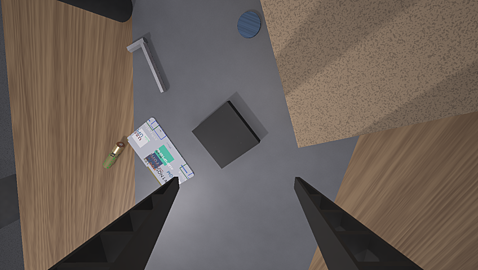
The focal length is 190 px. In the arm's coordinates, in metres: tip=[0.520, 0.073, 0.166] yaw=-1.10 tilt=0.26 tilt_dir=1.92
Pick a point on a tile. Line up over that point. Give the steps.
Tile: pixel (226, 135)
Spot straight below the gripper: (253, 149)
Error right in the image ≈ -0.028 m
Error up in the image ≈ 0.016 m
Image right, in the arm's axes = (cos(yaw), sin(yaw)) = (cos(-1.10), sin(-1.10)) = (0.454, -0.891)
Image up, in the arm's axes = (-sin(yaw), cos(yaw)) = (0.891, 0.454)
Move = error right * image right + error up * image up = -0.028 * (0.454, -0.891) + 0.016 * (0.891, 0.454) = (0.002, 0.032) m
New position = tip + move = (0.520, 0.073) + (0.002, 0.032) = (0.522, 0.105) m
Length of the move = sqrt(0.002^2 + 0.032^2) = 0.032 m
Already lined up (within 0.02 m)? 0.032 >= 0.02, so no
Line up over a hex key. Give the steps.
Hex key: pixel (150, 60)
Spot straight below the gripper: (253, 149)
Error right in the image ≈ -0.111 m
Error up in the image ≈ 0.090 m
Image right, in the arm's axes = (cos(yaw), sin(yaw)) = (cos(-1.10), sin(-1.10)) = (0.454, -0.891)
Image up, in the arm's axes = (-sin(yaw), cos(yaw)) = (0.891, 0.454)
Move = error right * image right + error up * image up = -0.111 * (0.454, -0.891) + 0.090 * (0.891, 0.454) = (0.030, 0.140) m
New position = tip + move = (0.520, 0.073) + (0.030, 0.140) = (0.550, 0.213) m
Length of the move = sqrt(0.030^2 + 0.140^2) = 0.143 m
Already lined up (within 0.02 m)? 0.143 >= 0.02, so no
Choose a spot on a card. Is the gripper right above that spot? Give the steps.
Card: pixel (159, 153)
Spot straight below the gripper: (253, 149)
Error right in the image ≈ -0.118 m
Error up in the image ≈ -0.017 m
Image right, in the arm's axes = (cos(yaw), sin(yaw)) = (cos(-1.10), sin(-1.10)) = (0.454, -0.891)
Image up, in the arm's axes = (-sin(yaw), cos(yaw)) = (0.891, 0.454)
Move = error right * image right + error up * image up = -0.118 * (0.454, -0.891) + (-0.017) * (0.891, 0.454) = (-0.069, 0.097) m
New position = tip + move = (0.520, 0.073) + (-0.069, 0.097) = (0.451, 0.170) m
Length of the move = sqrt((-0.069)^2 + 0.097^2) = 0.119 m
Lined up (within 0.02 m)? 0.119 >= 0.02, so no
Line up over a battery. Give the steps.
Battery: pixel (114, 154)
Spot straight below the gripper: (253, 149)
Error right in the image ≈ -0.179 m
Error up in the image ≈ -0.022 m
Image right, in the arm's axes = (cos(yaw), sin(yaw)) = (cos(-1.10), sin(-1.10)) = (0.454, -0.891)
Image up, in the arm's axes = (-sin(yaw), cos(yaw)) = (0.891, 0.454)
Move = error right * image right + error up * image up = -0.179 * (0.454, -0.891) + (-0.022) * (0.891, 0.454) = (-0.101, 0.150) m
New position = tip + move = (0.520, 0.073) + (-0.101, 0.150) = (0.419, 0.223) m
Length of the move = sqrt((-0.101)^2 + 0.150^2) = 0.181 m
Already lined up (within 0.02 m)? 0.181 >= 0.02, so no
